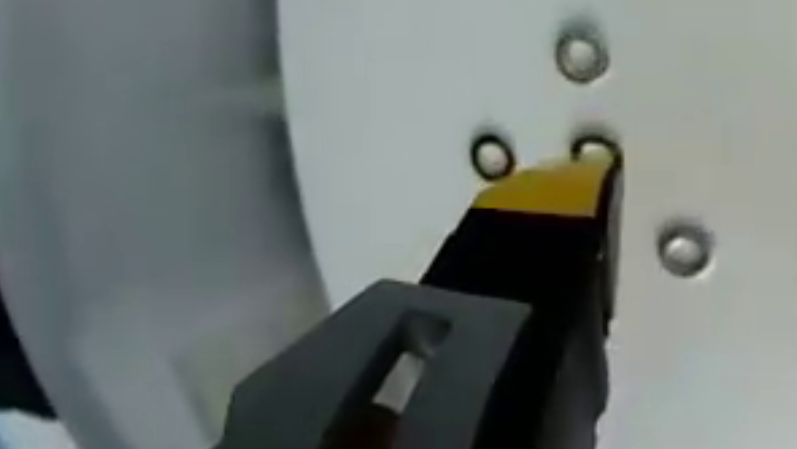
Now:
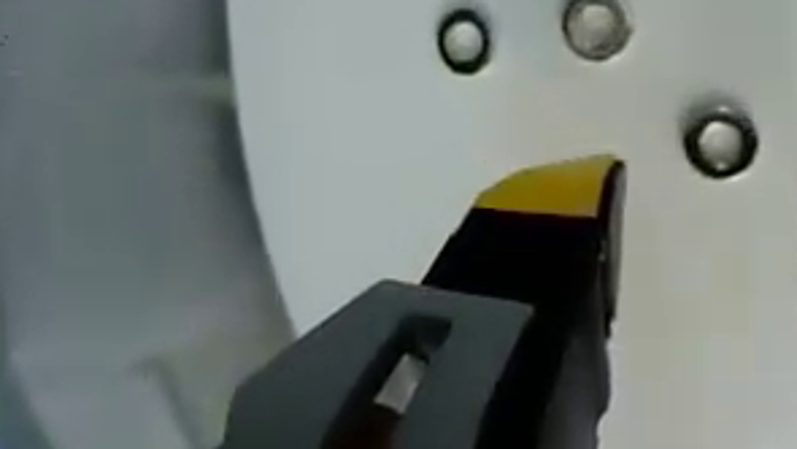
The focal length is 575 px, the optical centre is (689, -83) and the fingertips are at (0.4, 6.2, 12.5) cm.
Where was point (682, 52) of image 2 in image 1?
[663, 180]
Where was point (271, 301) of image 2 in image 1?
[316, 297]
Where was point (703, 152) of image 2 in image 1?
[670, 257]
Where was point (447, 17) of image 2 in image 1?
[477, 139]
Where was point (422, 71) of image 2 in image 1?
[457, 173]
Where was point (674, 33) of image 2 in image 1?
[659, 164]
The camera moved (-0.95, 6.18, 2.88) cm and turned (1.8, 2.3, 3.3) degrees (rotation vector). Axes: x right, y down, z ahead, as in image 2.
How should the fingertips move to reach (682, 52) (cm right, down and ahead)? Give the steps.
Same point in image 1: (663, 180)
Lens distortion: too large to triangulate
Depth ≈ 14.7 cm
Right of the camera = (x - centre x) · depth / focal length = (682 - 689) · 14.7 / 575 = -0.2 cm
Down from the camera = (y - centre y) · depth / focal length = (52 - (-83)) · 14.7 / 575 = 3.5 cm
Offset = (right, down, depth) - fingertips = (-0.2, 3.5, 14.7) - (0.4, 6.2, 12.5) = (-0.6, -2.7, 2.2) cm
Would closing now pinch that exact spot? no
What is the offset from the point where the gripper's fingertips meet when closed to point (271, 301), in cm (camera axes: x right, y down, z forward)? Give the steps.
Same point in image 1: (316, 297)
Lens distortion: too large to triangulate
Depth ≈ 13.1 cm
Right of the camera ≈ -15.3 cm
Down from the camera ≈ 14.1 cm
Offset = (right, down, depth) - fingertips = (-15.3, 14.1, 13.1) - (0.4, 6.2, 12.5) = (-15.7, 7.9, 0.6) cm
Would closing now pinch that exact spot? no
